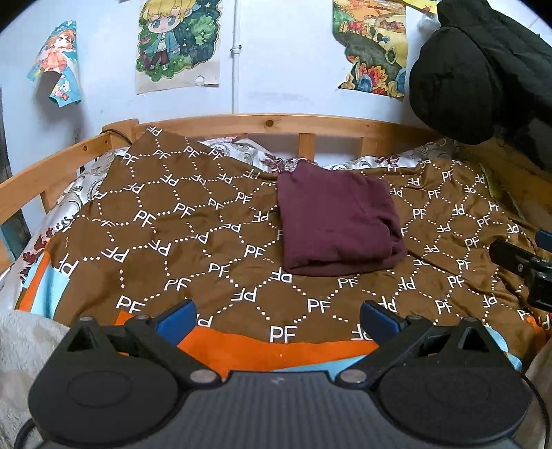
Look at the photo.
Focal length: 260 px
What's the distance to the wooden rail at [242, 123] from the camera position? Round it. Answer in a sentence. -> The camera's distance to the wooden rail at [242, 123] comes out to 63 cm.
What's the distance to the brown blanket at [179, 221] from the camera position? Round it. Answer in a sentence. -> The camera's distance to the brown blanket at [179, 221] comes out to 41 cm.
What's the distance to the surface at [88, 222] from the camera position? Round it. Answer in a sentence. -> The camera's distance to the surface at [88, 222] comes out to 28 cm.
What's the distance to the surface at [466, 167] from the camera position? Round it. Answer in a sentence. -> The camera's distance to the surface at [466, 167] comes out to 50 cm.
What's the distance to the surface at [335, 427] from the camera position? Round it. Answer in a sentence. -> The camera's distance to the surface at [335, 427] comes out to 4 cm.
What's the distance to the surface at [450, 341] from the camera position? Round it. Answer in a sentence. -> The camera's distance to the surface at [450, 341] comes out to 7 cm.
